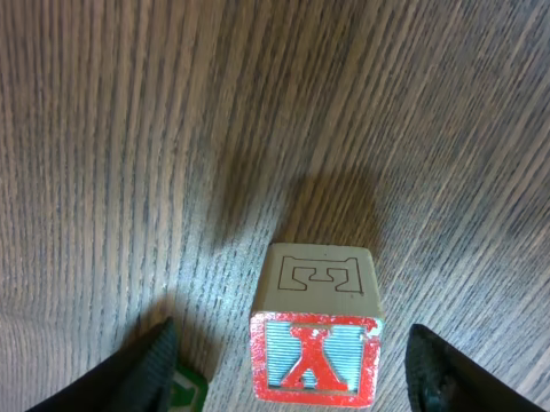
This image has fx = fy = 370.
I want to know how far pixel (283, 340) is from pixel (355, 16). [centimeters]
Answer:
7.5 cm
How far away does pixel (235, 326) sit from the point where this was shot, in centimeters?
Answer:
12.5 cm
what is distance of pixel (283, 340) to the camera
[centimeters]
Answer:
8.4 cm
